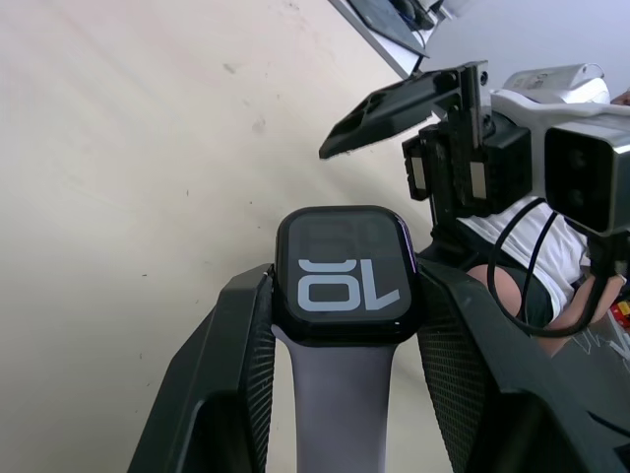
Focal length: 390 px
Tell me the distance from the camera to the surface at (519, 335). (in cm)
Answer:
Somewhere near 6.4 centimetres.
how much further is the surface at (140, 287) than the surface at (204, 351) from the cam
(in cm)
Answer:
Around 9.7 centimetres, I think.
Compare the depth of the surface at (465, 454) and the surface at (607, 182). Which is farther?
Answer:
The surface at (607, 182) is further.
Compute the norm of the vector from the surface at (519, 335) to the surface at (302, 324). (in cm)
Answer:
My estimate is 4.2 centimetres.
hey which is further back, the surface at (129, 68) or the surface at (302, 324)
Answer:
I think the surface at (129, 68).
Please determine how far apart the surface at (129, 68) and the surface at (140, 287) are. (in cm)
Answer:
The distance is about 14.0 centimetres.
